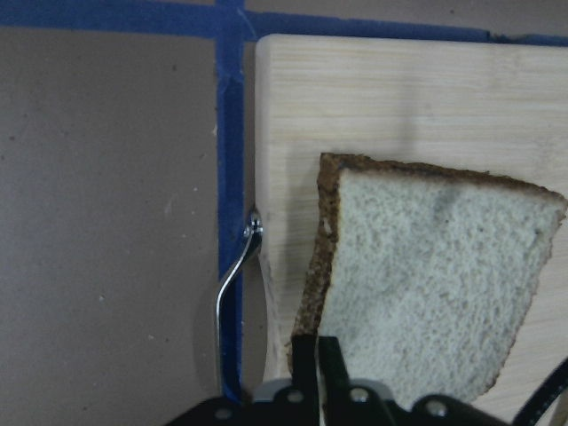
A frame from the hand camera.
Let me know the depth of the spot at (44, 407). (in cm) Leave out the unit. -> 16.6
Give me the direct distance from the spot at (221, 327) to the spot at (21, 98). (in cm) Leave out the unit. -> 11.2
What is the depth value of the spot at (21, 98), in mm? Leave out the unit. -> 130
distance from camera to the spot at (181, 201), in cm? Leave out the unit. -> 15.4
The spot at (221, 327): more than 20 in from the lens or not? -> No
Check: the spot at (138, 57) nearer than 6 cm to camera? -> No
